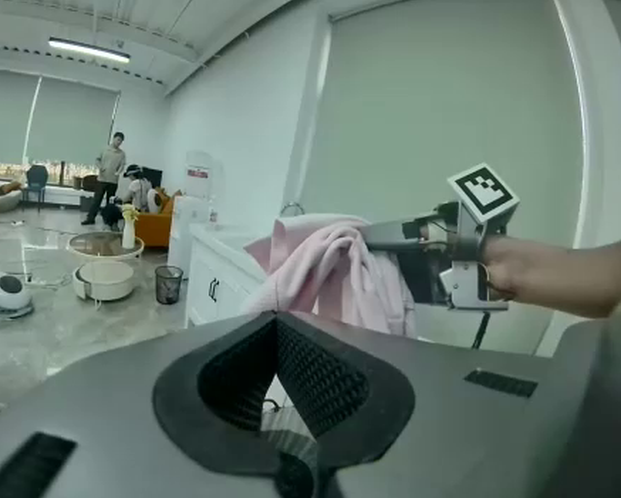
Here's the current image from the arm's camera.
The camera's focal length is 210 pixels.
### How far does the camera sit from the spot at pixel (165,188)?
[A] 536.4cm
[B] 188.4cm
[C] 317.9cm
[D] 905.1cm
C

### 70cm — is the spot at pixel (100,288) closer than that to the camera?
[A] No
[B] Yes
A

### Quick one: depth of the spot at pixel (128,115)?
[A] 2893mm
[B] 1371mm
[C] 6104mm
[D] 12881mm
A

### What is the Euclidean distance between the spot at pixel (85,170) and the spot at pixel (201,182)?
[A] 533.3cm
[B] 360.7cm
B

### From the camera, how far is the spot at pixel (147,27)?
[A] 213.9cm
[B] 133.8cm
B

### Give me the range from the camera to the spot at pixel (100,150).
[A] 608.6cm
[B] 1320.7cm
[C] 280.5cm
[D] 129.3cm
C

